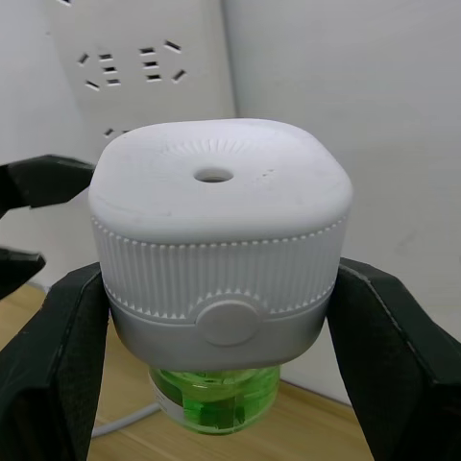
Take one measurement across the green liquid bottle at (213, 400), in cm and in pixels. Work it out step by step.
True size ≈ 3.5 cm
Opposite edges: (157, 402), (273, 399)
Apparent size = sqrt((273 - 157)^2 + (402 - 399)^2) = 116 px
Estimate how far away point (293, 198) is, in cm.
7.1
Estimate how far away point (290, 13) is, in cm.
16.8
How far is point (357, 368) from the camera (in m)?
0.08
